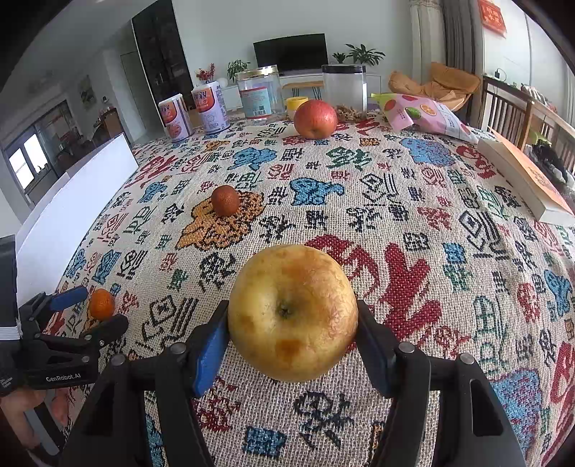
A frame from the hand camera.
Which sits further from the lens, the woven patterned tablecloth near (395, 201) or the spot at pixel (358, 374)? The woven patterned tablecloth near (395, 201).
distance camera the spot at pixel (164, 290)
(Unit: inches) 6.7 inches.
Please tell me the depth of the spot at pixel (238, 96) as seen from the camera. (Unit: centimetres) 232.9 centimetres.
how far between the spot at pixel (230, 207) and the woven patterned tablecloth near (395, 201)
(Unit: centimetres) 16.6 centimetres.
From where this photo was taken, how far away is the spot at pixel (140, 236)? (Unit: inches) 9.1 inches.
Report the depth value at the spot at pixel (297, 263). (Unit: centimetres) 9.9 centimetres.
